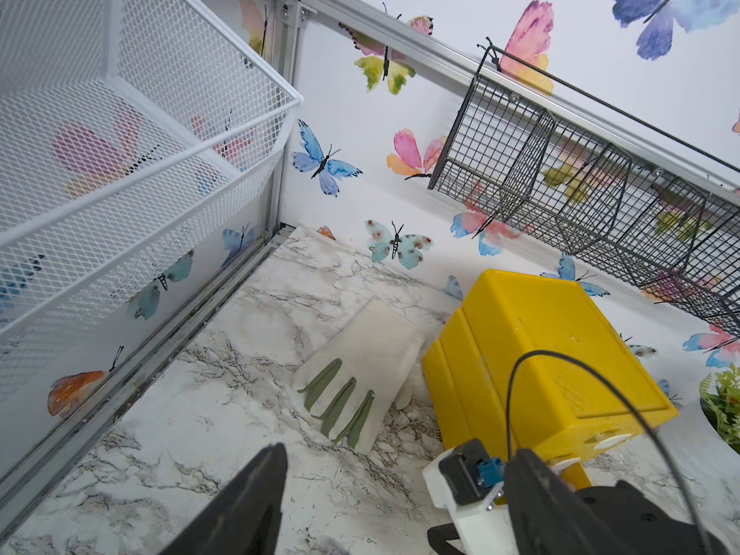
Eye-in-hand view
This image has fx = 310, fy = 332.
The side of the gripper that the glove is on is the left.
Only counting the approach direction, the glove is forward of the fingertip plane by 32 centimetres.
